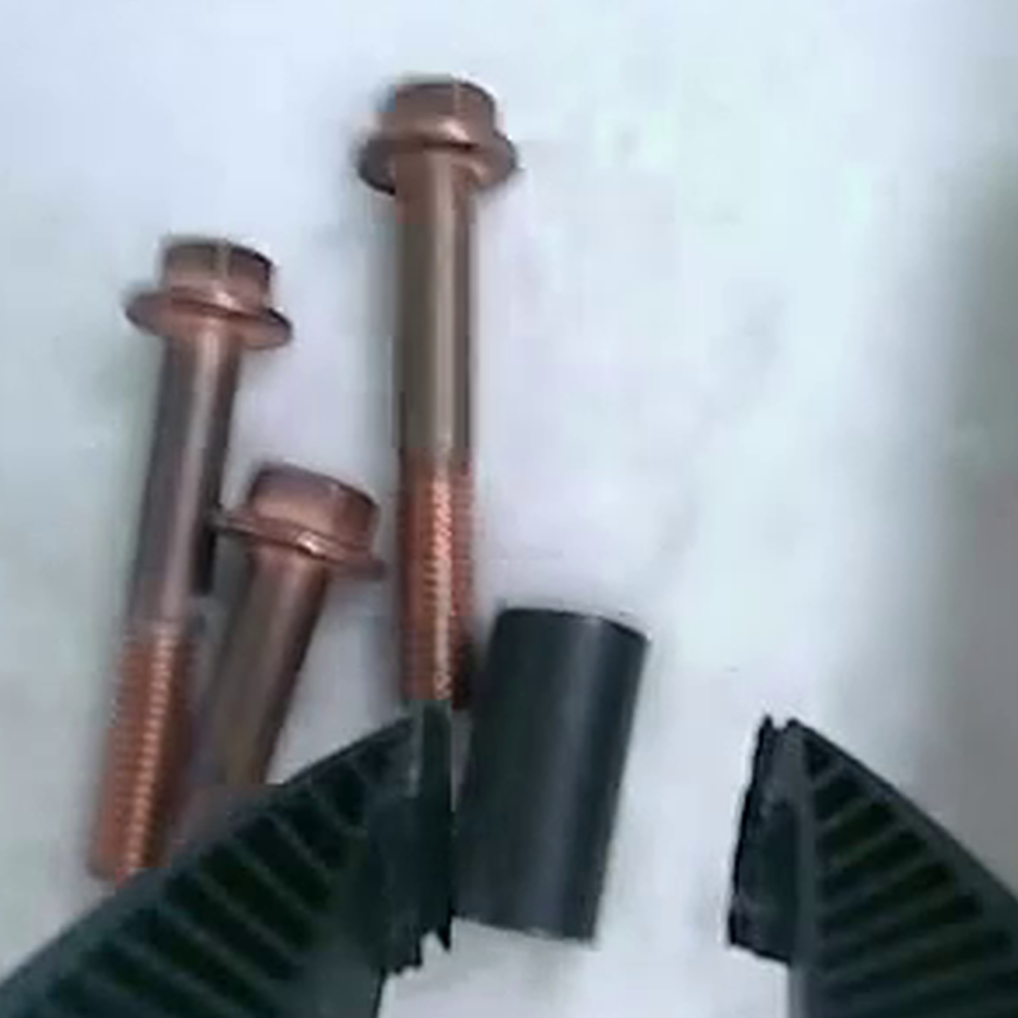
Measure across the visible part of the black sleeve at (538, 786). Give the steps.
True size ≈ 3.5 cm
Endpoints: (513, 929), (570, 609)
Size in pixels = √((570 − 513)² + (929 − 609)²) = 325 px
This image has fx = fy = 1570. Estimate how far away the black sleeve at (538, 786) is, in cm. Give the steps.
Distance = focal length × true size ÷ size in pixels = 1570 × 3.5 ÷ 325 = 16.9 cm
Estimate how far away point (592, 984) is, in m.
0.177
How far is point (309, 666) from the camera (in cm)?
18.8
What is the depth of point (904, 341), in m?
0.191
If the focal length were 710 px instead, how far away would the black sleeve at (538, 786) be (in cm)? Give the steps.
Distance = focal length × true size ÷ size in pixels = 710 × 3.5 ÷ 325 = 7.6 cm
